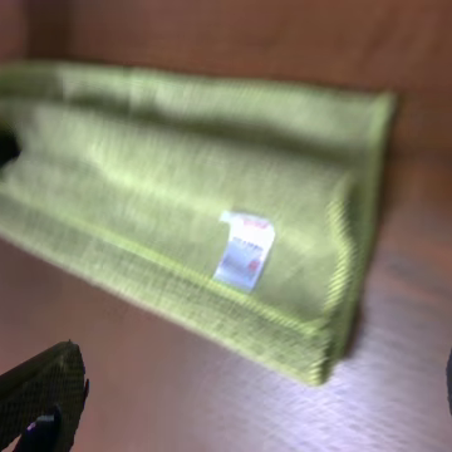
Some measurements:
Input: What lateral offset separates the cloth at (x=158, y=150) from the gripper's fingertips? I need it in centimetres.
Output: 5.4 cm to the left.
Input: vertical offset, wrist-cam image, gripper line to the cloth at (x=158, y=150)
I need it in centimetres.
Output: 1.8 cm up.
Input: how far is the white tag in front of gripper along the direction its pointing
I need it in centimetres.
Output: Around 10.1 cm.
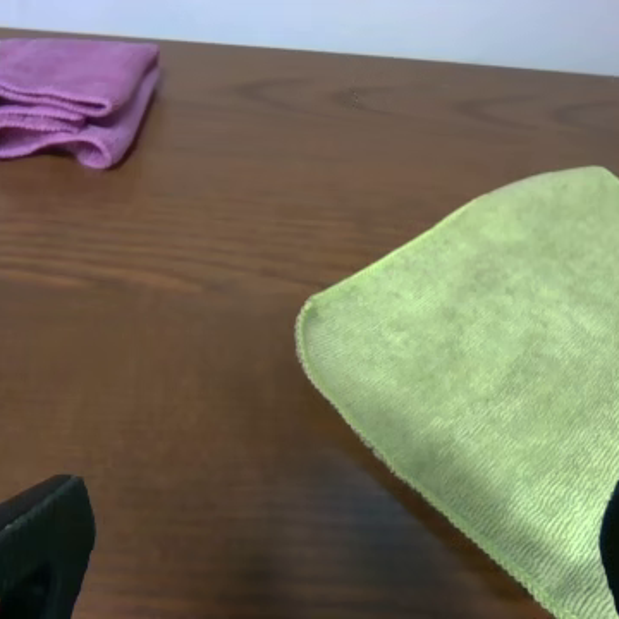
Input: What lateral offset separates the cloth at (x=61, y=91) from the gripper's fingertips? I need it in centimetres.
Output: 18.6 cm to the left.
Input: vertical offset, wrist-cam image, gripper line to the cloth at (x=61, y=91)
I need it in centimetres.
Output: 4.1 cm up.
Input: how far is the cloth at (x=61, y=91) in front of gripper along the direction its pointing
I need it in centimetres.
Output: Around 32.0 cm.
